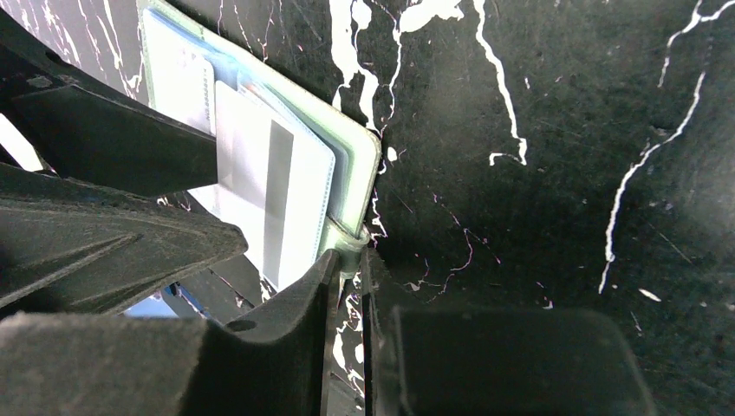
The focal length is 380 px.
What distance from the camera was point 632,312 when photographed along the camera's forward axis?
0.094 m

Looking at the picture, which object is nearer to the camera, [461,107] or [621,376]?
[621,376]

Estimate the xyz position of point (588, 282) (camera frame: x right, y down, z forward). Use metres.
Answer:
(0.058, 0.019, 0.098)

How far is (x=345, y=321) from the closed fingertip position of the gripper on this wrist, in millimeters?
52

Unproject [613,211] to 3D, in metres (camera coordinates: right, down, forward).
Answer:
(0.058, 0.000, 0.088)

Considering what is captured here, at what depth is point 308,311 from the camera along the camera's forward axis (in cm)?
8.5

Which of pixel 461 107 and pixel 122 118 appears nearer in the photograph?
pixel 461 107

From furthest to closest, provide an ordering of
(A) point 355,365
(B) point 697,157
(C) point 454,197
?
(A) point 355,365 > (C) point 454,197 > (B) point 697,157

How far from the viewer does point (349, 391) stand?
219mm

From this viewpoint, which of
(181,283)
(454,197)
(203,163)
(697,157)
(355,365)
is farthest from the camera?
(181,283)

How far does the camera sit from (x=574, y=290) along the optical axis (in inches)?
4.00

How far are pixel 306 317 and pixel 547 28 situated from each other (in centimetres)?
8.3

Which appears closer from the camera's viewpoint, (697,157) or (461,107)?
(697,157)

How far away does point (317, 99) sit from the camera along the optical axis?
13.5 cm

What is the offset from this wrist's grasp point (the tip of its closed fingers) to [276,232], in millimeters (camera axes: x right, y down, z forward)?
(-33, -8, 17)

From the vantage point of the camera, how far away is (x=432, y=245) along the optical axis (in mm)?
129

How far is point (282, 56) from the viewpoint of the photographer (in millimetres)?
141

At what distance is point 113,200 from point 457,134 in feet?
0.348

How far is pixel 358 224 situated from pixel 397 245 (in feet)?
0.055

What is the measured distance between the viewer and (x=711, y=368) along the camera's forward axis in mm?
87

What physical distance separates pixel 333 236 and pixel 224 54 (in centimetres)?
9.0

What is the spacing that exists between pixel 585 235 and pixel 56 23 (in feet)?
1.305

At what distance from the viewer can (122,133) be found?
15.5cm

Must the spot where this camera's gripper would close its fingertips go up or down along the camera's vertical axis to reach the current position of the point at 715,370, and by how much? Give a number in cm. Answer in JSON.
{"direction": "down", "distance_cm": 1.9}

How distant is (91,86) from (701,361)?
0.215 m

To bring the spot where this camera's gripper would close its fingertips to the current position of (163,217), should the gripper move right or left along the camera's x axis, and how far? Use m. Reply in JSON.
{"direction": "left", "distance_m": 0.059}

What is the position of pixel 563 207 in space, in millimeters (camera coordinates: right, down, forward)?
(50, -1, 95)
